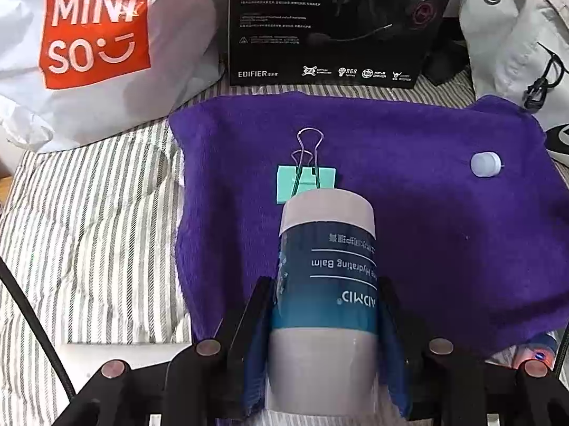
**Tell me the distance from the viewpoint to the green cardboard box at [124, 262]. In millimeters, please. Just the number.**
green cardboard box not visible

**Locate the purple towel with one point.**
[434, 237]

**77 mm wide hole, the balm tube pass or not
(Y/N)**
Y

